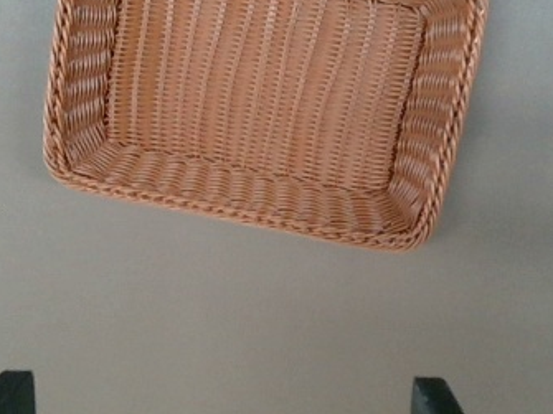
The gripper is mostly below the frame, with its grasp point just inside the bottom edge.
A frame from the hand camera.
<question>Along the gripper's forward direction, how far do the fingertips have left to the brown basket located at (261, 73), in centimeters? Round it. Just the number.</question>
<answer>43</answer>
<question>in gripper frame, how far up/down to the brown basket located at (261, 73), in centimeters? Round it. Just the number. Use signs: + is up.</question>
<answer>11</answer>
